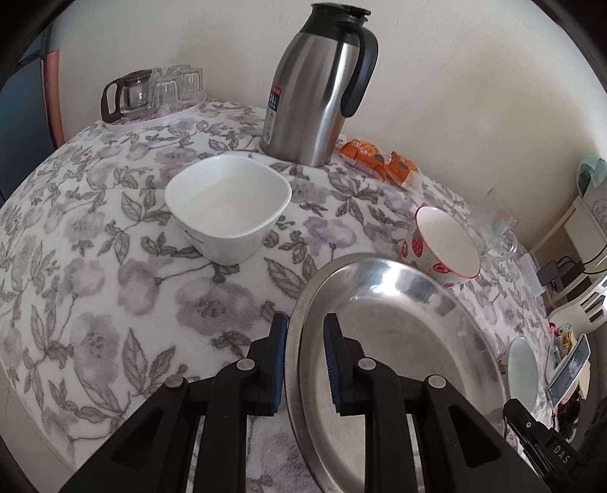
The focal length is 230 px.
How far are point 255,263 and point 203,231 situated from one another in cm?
7.9

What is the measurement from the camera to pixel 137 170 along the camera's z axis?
0.26m

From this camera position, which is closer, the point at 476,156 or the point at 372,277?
the point at 372,277

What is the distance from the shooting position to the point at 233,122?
15.76 inches

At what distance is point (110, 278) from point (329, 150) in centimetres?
35.7

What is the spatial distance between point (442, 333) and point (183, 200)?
28.9 centimetres

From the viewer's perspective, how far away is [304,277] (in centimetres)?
23.7

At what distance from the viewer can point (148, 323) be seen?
169mm

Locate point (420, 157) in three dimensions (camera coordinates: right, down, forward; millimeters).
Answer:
(292, -255, 481)

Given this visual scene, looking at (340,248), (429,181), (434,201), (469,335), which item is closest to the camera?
(469,335)

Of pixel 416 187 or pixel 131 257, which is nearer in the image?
pixel 131 257

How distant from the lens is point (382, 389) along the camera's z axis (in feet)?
0.21

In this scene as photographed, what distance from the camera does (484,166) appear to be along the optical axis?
42.5 centimetres

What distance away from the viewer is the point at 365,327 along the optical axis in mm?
172

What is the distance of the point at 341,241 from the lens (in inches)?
10.96

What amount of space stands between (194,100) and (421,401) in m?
0.62

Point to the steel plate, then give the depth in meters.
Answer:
(395,341), 0.176 meters

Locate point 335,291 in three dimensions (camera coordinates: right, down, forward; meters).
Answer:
(0.024, 0.022, 0.167)
